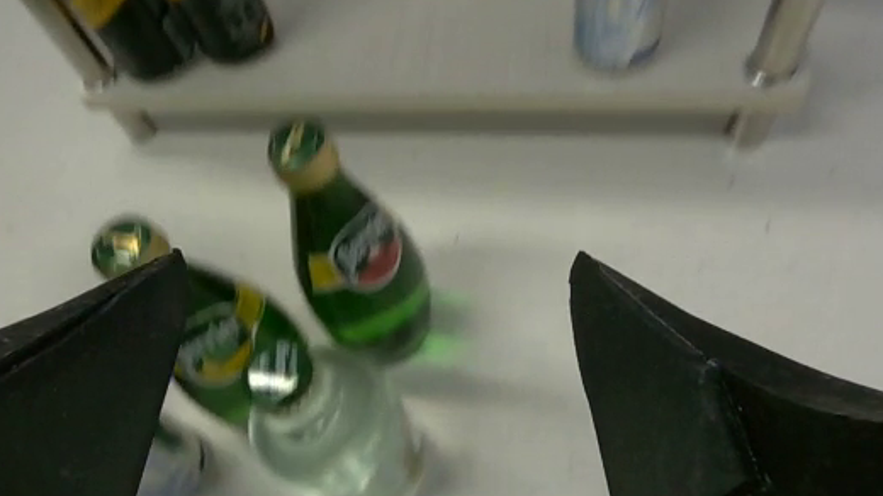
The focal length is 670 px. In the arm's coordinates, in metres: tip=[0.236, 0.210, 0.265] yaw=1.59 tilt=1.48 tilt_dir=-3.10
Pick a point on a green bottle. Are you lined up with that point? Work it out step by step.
Green bottle: pixel (352, 247)
Where the gripper would land if it went straight down: (485, 492)
Gap right in the image ≈ -0.042 m
Gap up in the image ≈ 0.083 m
Image right, in the arm's axes = (cos(yaw), sin(yaw)) = (cos(1.59), sin(1.59)) = (-0.019, 1.000)
Image up, in the arm's axes = (-sin(yaw), cos(yaw)) = (-1.000, -0.019)
Move = gap right · image right + gap up · image up = -0.042 · (-0.019, 1.000) + 0.083 · (-1.000, -0.019) = (-0.082, -0.044) m
Goal = tip + move = (0.236, 0.210) + (-0.082, -0.044) = (0.154, 0.166) m
Distance to move = √((-0.082)² + (-0.044)²) = 0.093 m
Lined up (within 0.02 m)? 0.093 ≥ 0.02, so no
